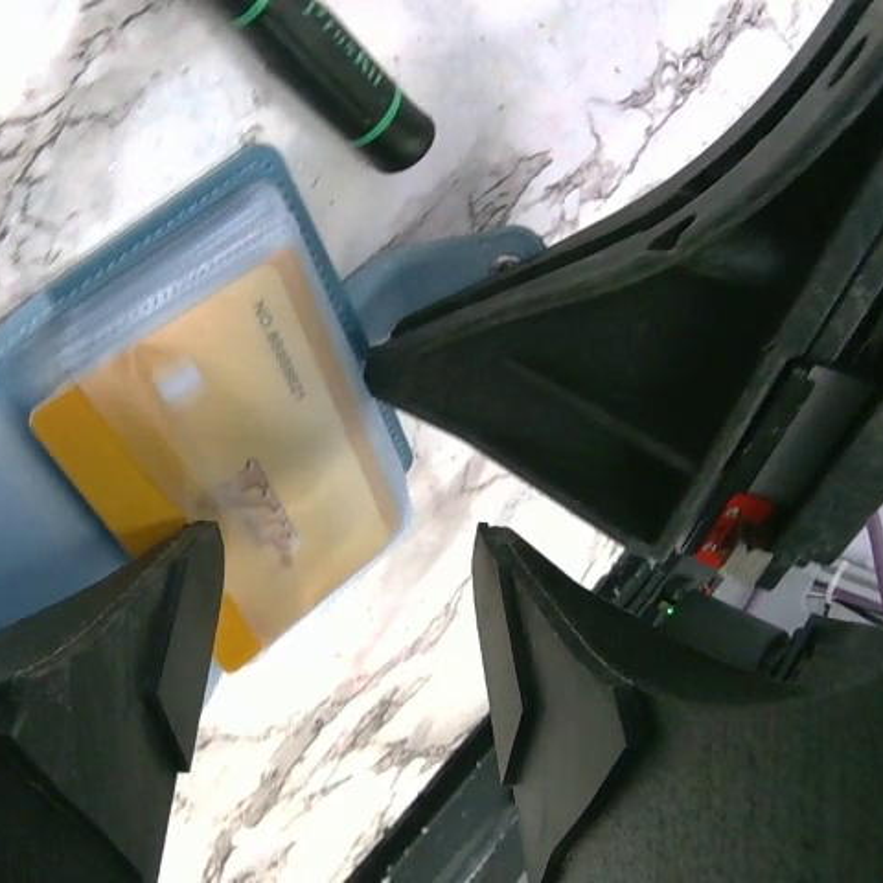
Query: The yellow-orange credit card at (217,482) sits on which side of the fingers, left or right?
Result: Looks like left.
